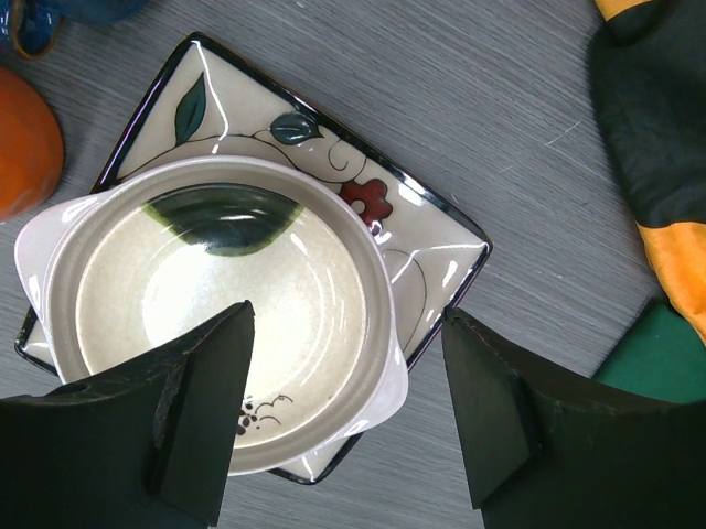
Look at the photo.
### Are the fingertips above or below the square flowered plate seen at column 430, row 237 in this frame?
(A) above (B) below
(B)

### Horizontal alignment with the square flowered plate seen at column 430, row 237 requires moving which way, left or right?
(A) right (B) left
(A)

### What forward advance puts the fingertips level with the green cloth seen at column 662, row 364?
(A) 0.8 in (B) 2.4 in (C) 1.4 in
(B)

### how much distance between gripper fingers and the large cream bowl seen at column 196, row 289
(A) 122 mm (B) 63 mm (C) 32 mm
(A)

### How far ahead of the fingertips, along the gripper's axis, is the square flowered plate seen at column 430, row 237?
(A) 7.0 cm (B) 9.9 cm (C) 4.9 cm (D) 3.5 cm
(B)

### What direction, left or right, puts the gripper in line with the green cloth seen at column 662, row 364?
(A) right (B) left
(A)

